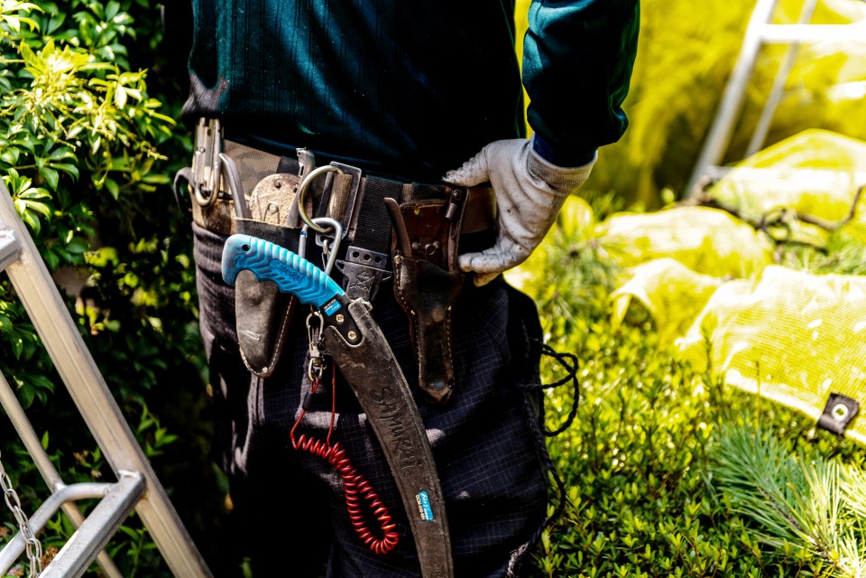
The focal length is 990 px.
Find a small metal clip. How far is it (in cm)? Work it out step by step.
Location: (207, 161)
Edges: (204, 206), (210, 118)
Apparent size = √((210 - 204)² + (206 - 118)²) = 88 px
Physical size ≈ 9.2 cm
Distance from the camera = focal length · physical size / apparent size = 990 · 9.2 / 88 = 103.5 cm
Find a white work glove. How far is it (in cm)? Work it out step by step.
Location: (515, 201)
Edges: (486, 283), (531, 142)
Apparent size = √((531 - 486)² + (283 - 142)²) = 148 px
Physical size ≈ 14.3 cm
Distance from the camera = focal length · physical size / apparent size = 990 · 14.3 / 148 = 95.7 cm
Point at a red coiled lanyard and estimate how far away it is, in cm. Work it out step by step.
Location: (345, 465)
Edges: (307, 319), (381, 552)
Apparent size = √((381 - 307)² + (552 - 319)²) = 244 px
Physical size ≈ 24.3 cm
Distance from the camera = focal length · physical size / apparent size = 990 · 24.3 / 244 = 98.6 cm
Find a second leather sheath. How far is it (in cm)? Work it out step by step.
Location: (430, 287)
Edges: (427, 200), (434, 401)
Apparent size = √((434 - 427)² + (401 - 200)²) = 201 px
Physical size ≈ 19.7 cm
Distance from the camera = focal length · physical size / apparent size = 990 · 19.7 / 201 = 97.0 cm
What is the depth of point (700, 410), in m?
1.258
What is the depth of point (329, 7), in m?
0.943
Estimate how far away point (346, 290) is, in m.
0.963
